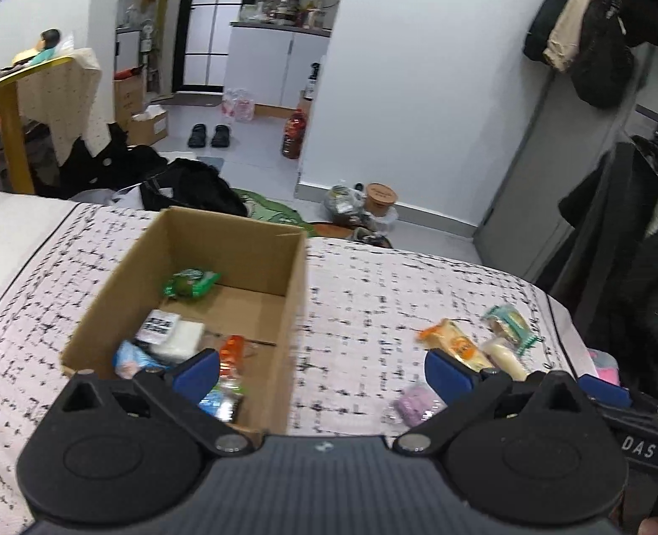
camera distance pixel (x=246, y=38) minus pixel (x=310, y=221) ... 2 feet
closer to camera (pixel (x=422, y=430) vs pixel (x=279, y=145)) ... pixel (x=422, y=430)
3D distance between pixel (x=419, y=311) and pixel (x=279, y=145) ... 6 feet
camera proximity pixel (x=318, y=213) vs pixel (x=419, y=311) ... pixel (x=419, y=311)
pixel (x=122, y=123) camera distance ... 5 feet
